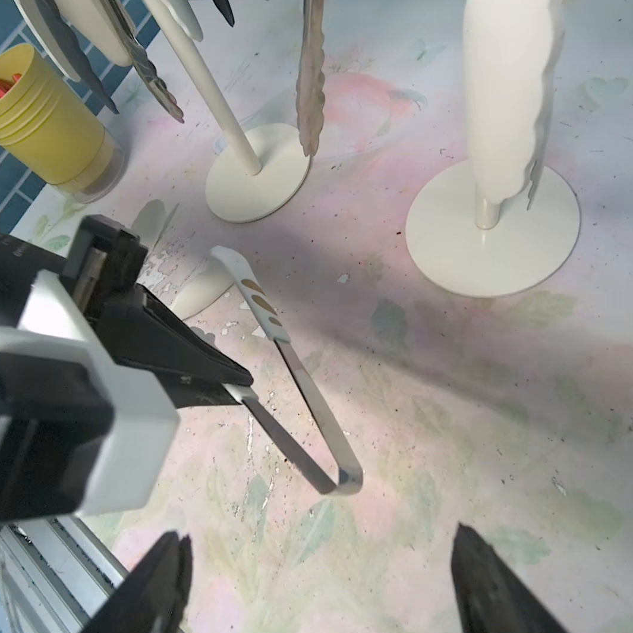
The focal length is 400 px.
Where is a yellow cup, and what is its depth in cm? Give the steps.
Position in the image: (37, 121)
Edge pixels: (17, 158), (77, 97)
Size in the image = √((77 - 17)² + (158 - 97)²) = 86 px
Actual size ≈ 10.7 cm
Distance from the camera = focal length × actual size / size in the image = 400 × 10.7 / 86 = 49.8 cm
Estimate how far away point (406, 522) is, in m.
0.29
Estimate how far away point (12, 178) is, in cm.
67.6
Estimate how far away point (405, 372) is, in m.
0.34
